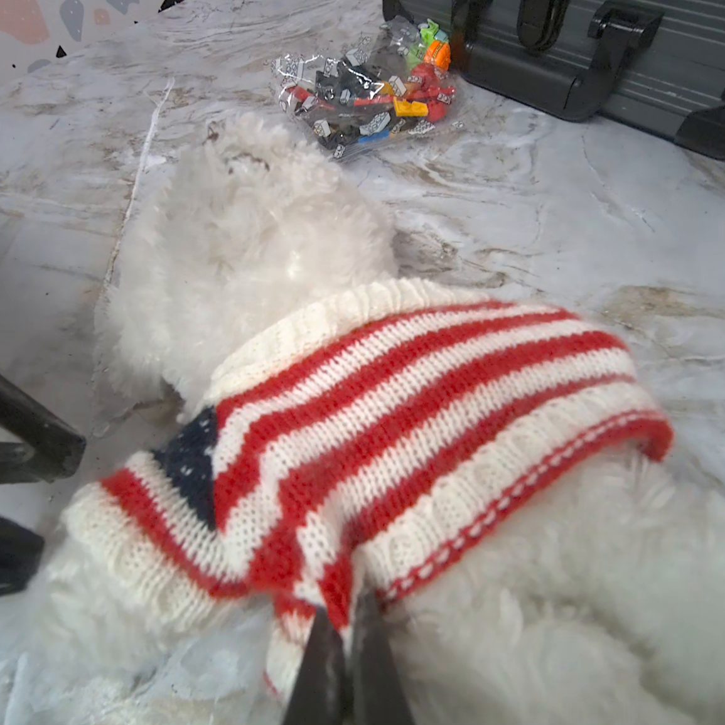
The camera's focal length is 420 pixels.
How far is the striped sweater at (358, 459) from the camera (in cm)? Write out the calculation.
Physical span ≈ 13.9 cm
Edge pixels: (132, 603), (581, 319)
Span in pixels = sqrt((581 - 132)^2 + (603 - 319)^2) = 531 px
Distance = focal length * physical span / span in pixels = 420 * 13.9 / 531 = 11.0 cm
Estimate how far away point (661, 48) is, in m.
0.26
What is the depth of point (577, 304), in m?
0.23
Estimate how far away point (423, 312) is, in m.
0.12
